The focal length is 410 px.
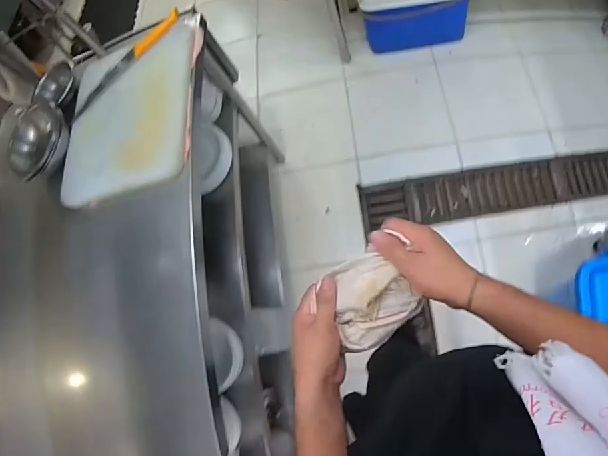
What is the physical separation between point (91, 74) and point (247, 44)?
3.875 feet

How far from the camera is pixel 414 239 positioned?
1.538ft

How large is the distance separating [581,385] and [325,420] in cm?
32.0

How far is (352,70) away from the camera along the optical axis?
171.3 cm

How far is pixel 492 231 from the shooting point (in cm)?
139.9

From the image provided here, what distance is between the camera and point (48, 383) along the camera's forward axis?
780mm

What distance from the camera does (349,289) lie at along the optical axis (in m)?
0.50

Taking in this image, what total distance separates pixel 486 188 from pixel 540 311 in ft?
3.91

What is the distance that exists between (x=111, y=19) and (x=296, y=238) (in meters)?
2.00

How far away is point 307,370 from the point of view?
46.6cm

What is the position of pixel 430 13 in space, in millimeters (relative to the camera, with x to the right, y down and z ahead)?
(463, -849, 1390)

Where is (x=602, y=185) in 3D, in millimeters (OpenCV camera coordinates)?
(1187, -188, 1327)

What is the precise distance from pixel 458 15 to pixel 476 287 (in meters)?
1.43

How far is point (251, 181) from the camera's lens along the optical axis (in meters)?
1.36

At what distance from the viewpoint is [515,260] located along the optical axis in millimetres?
1336

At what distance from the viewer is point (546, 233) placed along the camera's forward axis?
1.32 m

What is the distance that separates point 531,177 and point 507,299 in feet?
4.02

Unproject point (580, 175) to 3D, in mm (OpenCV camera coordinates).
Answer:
(1090, -225, 1359)
